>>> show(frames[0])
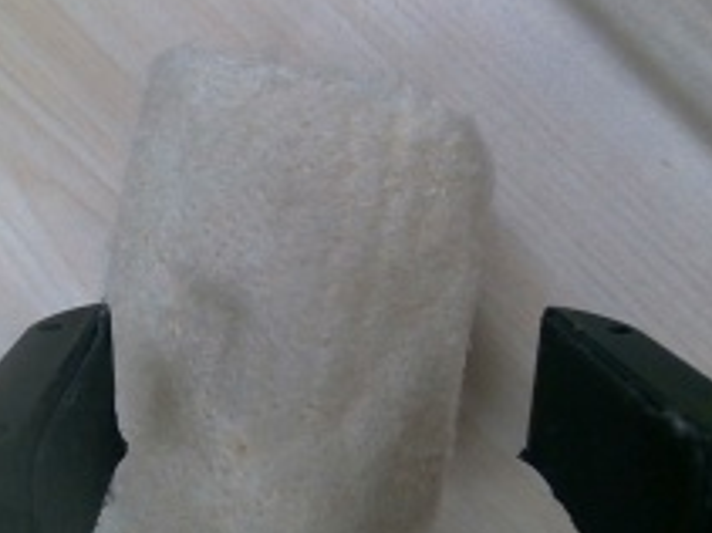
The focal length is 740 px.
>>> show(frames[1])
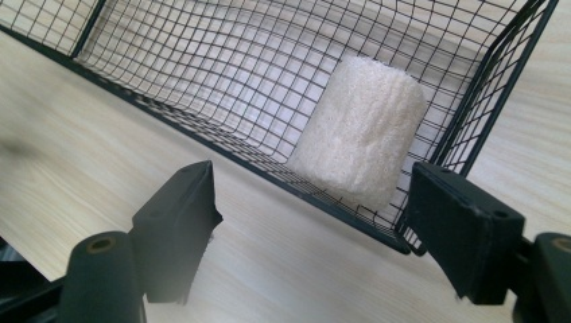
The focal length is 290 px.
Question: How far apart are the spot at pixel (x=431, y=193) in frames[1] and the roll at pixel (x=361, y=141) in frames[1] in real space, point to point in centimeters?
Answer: Measured point to point, the spot at pixel (x=431, y=193) in frames[1] and the roll at pixel (x=361, y=141) in frames[1] are 7.3 cm apart.

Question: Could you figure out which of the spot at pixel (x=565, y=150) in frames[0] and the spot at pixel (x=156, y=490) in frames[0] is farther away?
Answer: Comparing the spot at pixel (x=565, y=150) in frames[0] with the spot at pixel (x=156, y=490) in frames[0], the object at greater depth is the spot at pixel (x=565, y=150) in frames[0].

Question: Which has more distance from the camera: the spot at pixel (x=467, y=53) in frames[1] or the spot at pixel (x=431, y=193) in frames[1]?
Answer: Between the spot at pixel (x=431, y=193) in frames[1] and the spot at pixel (x=467, y=53) in frames[1], the more distant from the lens is the spot at pixel (x=467, y=53) in frames[1].

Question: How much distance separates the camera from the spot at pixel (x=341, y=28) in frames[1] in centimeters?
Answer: The camera sees the spot at pixel (x=341, y=28) in frames[1] at a depth of 23.4 cm.

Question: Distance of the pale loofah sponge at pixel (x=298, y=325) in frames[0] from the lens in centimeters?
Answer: Relative to the camera, the pale loofah sponge at pixel (x=298, y=325) in frames[0] sits at a depth of 10.3 cm.

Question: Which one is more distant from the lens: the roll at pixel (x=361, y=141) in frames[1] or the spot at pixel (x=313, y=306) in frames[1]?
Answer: Between the roll at pixel (x=361, y=141) in frames[1] and the spot at pixel (x=313, y=306) in frames[1], the object deeper in the scene is the spot at pixel (x=313, y=306) in frames[1].

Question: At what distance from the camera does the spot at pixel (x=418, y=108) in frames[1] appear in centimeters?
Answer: The photo places the spot at pixel (x=418, y=108) in frames[1] at a depth of 16.4 cm.

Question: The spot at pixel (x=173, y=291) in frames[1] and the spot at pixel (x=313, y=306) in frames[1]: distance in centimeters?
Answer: The distance of the spot at pixel (x=173, y=291) in frames[1] from the spot at pixel (x=313, y=306) in frames[1] is about 17.0 cm.

